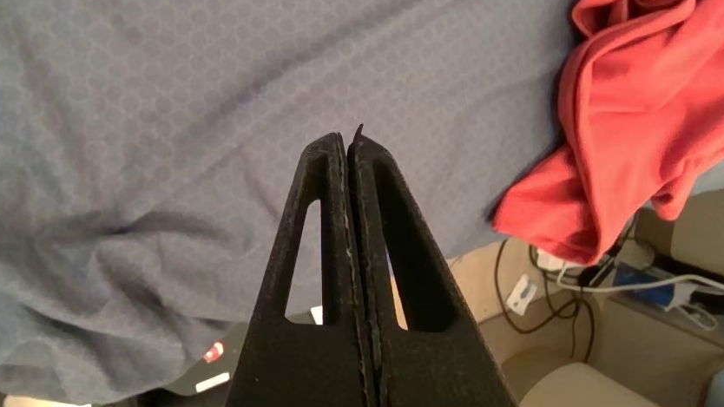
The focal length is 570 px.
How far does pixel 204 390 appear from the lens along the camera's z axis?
70.3 centimetres

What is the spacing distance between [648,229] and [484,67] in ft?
4.250

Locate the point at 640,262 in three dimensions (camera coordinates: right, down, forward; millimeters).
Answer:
(656, 138, 1440)

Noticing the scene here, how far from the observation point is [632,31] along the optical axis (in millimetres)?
312

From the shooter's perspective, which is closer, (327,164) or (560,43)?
(327,164)

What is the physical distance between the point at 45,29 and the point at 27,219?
0.066m

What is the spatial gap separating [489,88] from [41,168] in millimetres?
223

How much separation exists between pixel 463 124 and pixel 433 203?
0.048 meters

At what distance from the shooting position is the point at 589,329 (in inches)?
57.24

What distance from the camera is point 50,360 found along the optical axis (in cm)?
21.3

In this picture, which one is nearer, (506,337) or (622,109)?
(622,109)

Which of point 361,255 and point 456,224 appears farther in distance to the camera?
point 456,224

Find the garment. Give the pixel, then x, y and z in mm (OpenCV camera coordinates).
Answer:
(685, 62), at (182, -81, 339)

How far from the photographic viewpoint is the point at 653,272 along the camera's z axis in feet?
4.654

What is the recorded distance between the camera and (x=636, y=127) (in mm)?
362

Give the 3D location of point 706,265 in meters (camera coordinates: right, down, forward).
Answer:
(0.754, 0.134, 1.352)

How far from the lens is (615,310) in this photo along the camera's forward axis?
56.34 inches

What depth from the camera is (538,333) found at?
53.22 inches
